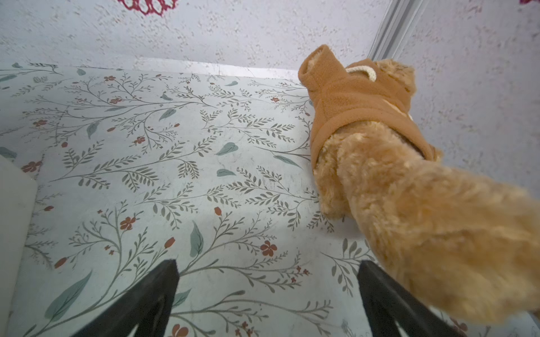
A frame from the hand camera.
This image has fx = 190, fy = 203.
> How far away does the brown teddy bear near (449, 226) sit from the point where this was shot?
That's 3.1 inches.
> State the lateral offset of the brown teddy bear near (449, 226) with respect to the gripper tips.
From here, 2.9 inches to the right.
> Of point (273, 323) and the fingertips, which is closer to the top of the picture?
The fingertips are nearer the top of the picture than point (273, 323).
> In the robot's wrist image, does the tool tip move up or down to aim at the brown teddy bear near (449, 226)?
Up, as the camera sees it.
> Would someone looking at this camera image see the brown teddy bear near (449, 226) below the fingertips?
No.
